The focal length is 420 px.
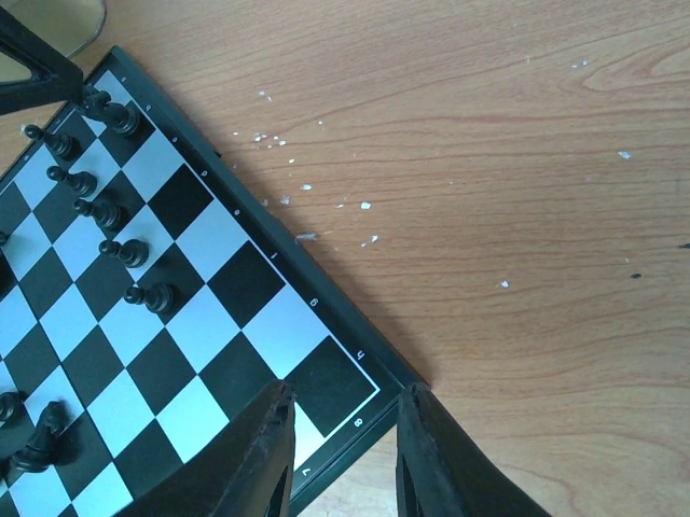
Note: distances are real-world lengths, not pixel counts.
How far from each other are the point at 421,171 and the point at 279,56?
0.113m

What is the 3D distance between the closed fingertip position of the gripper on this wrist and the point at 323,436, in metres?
0.097

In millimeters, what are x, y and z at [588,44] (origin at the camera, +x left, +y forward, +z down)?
(-113, 193, -98)

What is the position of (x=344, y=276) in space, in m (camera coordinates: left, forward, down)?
(0.000, 0.209, 0.010)

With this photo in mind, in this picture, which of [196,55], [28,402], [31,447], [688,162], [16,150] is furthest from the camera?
[16,150]

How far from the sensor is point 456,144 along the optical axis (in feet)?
0.667

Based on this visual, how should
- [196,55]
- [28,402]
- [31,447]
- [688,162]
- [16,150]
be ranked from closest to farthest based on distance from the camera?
[688,162]
[31,447]
[28,402]
[196,55]
[16,150]

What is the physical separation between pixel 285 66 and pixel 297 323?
0.150m

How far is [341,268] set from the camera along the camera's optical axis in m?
0.210

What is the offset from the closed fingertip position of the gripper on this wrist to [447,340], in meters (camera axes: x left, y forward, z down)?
(-0.045, 0.093, 0.005)

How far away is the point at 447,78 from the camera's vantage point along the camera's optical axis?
211 millimetres

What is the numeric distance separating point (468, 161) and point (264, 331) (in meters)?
0.126

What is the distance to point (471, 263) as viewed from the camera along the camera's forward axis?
19.2 centimetres

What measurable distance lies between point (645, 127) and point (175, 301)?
23.3 centimetres

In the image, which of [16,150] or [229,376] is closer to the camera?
[229,376]

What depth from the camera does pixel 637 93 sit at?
0.600ft

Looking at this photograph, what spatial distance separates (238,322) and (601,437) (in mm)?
161

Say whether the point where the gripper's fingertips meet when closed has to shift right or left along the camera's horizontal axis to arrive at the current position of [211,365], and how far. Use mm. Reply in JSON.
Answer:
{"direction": "left", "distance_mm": 65}

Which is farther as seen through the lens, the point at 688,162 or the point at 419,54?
the point at 419,54

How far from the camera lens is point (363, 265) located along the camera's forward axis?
0.207 metres

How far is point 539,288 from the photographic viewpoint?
0.594ft

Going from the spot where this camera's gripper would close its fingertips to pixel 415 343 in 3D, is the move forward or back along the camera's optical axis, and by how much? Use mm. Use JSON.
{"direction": "forward", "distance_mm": 97}

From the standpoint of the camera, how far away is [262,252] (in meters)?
0.206

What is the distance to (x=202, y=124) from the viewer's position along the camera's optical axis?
0.253 m

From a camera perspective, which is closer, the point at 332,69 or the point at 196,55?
the point at 332,69

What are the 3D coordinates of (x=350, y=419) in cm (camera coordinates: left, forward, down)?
(-0.3, 17.9, 6.9)

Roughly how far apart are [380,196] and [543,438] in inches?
5.06
